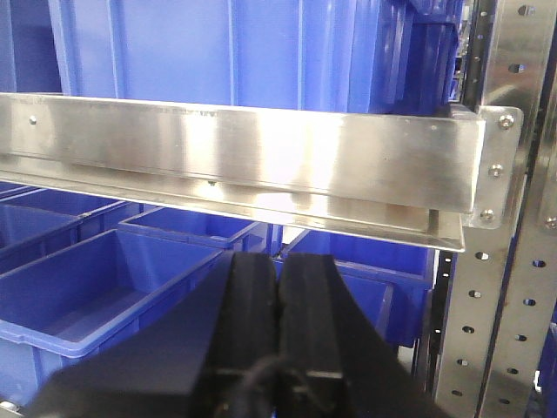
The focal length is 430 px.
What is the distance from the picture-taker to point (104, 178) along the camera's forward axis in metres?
0.48

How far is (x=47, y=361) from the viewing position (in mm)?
718

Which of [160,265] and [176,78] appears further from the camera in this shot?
[160,265]

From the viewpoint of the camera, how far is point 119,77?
45.7 cm

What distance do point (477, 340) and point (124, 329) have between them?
57.4 centimetres

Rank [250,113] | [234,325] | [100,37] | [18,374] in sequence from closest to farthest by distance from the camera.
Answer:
1. [234,325]
2. [250,113]
3. [100,37]
4. [18,374]

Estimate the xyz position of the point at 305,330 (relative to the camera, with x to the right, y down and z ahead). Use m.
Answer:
(0.007, 0.027, 0.083)

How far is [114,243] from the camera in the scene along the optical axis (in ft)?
3.56

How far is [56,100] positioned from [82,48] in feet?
0.24

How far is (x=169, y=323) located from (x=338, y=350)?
3.1cm

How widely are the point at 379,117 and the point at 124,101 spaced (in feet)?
0.76

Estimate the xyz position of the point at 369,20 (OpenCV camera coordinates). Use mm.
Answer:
(84, -142, 361)

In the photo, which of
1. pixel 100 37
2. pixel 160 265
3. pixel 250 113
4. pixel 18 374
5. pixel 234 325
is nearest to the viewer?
pixel 234 325

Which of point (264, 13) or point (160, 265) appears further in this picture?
point (160, 265)

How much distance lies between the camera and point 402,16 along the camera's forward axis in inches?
18.77

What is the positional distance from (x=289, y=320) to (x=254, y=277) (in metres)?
0.02

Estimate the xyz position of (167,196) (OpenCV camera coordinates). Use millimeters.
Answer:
(-106, 7, 450)

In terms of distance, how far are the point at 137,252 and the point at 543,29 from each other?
37.08 inches

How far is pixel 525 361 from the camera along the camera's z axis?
1.649 feet

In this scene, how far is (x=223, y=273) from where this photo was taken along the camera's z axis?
0.348 ft

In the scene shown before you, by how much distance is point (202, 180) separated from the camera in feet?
1.37

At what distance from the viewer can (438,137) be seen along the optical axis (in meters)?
0.32

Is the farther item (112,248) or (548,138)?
(112,248)
